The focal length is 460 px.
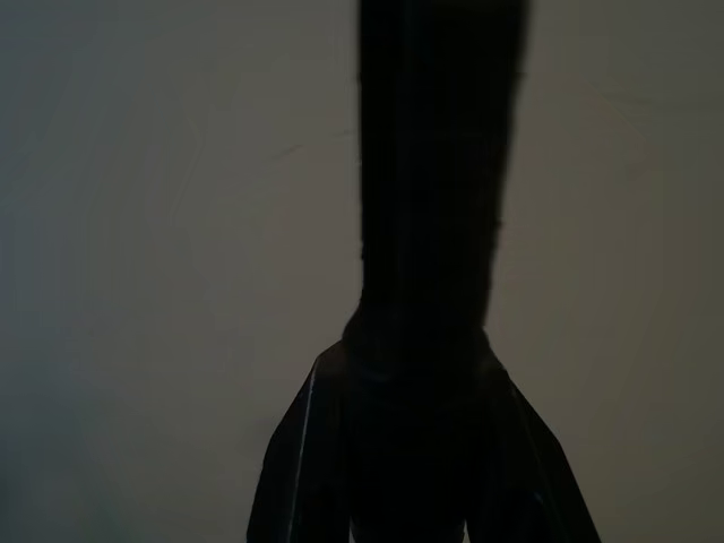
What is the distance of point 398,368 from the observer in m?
0.073

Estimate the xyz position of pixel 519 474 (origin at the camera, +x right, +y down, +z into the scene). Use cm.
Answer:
(2.3, 3.0, 6.6)

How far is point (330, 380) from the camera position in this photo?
78mm

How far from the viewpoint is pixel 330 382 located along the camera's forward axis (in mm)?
77

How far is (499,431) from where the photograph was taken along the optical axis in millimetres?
71

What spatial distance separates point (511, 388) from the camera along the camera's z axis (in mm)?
78

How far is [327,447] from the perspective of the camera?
67mm

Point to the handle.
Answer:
[436,170]

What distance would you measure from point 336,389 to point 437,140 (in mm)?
48

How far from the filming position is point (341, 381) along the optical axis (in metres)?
0.077

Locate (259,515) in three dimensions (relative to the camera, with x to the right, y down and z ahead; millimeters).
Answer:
(-14, 35, 63)

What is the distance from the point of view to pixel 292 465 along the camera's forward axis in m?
0.066
